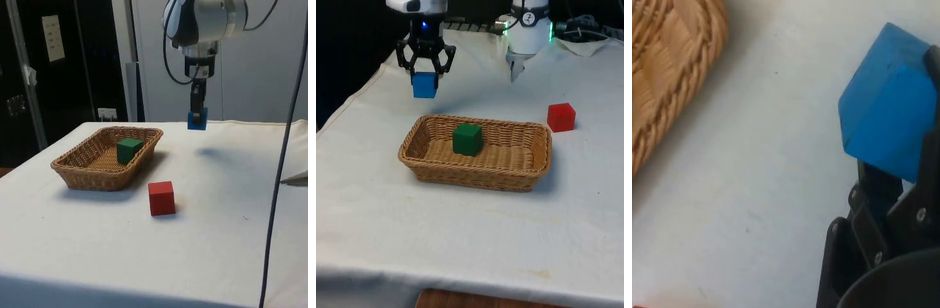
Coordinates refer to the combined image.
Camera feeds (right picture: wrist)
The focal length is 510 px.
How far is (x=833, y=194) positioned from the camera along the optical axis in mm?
386

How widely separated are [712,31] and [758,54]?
69 millimetres

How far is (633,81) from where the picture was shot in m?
0.337

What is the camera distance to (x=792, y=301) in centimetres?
44.7

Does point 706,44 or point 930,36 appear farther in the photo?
point 930,36

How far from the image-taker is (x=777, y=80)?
1.129 ft

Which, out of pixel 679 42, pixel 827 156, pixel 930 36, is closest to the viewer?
pixel 679 42

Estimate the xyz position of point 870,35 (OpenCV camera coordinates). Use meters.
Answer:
(0.052, -0.074, 0.322)

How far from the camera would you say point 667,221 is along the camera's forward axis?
16.34 inches

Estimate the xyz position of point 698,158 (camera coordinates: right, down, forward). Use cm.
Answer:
(-6.3, 0.3, 38.1)

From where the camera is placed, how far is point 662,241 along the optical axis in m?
0.426

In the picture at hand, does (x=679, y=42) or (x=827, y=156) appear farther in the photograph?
(x=827, y=156)

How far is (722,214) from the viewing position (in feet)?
1.331

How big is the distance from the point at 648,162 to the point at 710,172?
0.147ft

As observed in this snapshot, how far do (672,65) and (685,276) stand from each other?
8.32 inches

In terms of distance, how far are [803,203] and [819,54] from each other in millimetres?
118

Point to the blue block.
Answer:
(887, 108)

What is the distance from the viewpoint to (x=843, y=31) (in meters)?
0.323
